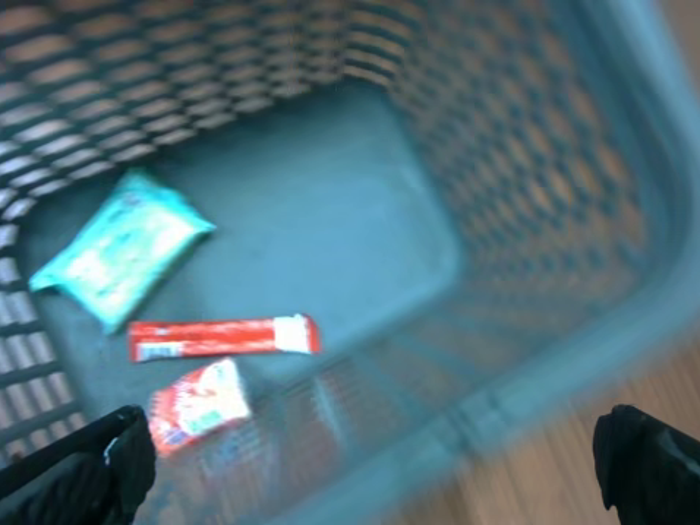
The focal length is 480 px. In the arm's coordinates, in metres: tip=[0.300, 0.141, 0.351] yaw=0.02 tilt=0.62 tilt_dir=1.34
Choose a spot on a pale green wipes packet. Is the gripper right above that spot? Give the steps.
Pale green wipes packet: at (144, 227)
Spot straight below the gripper: (314, 353)
Error right in the image: about -0.146 m
Error up in the image: about 0.105 m
Image right, in the arm's axes = (cos(yaw), sin(yaw)) = (cos(0.02), sin(0.02)) = (1.000, 0.020)
Image up, in the arm's axes = (-sin(yaw), cos(yaw)) = (-0.020, 1.000)
Move = error right * image right + error up * image up = -0.146 * (1.000, 0.020) + 0.105 * (-0.020, 1.000) = (-0.148, 0.102) m
Goal = tip + move = (0.300, 0.141) + (-0.148, 0.102) = (0.152, 0.243) m
Length of the move = sqrt((-0.148)^2 + 0.102^2) = 0.180 m
Lined up (within 0.02 m)? 0.180 >= 0.02, so no
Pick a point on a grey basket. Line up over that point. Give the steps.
Grey basket: at (73, 89)
Spot straight below the gripper: (314, 353)
Error right in the image: about -0.166 m
Error up in the image: about 0.175 m
Image right, in the arm's axes = (cos(yaw), sin(yaw)) = (cos(0.02), sin(0.02)) = (1.000, 0.020)
Image up, in the arm's axes = (-sin(yaw), cos(yaw)) = (-0.020, 1.000)
Move = error right * image right + error up * image up = -0.166 * (1.000, 0.020) + 0.175 * (-0.020, 1.000) = (-0.170, 0.172) m
Goal = tip + move = (0.300, 0.141) + (-0.170, 0.172) = (0.130, 0.313) m
Length of the move = sqrt((-0.170)^2 + 0.172^2) = 0.242 m
Lined up before the move (within 0.02 m)? 0.242 >= 0.02, so no
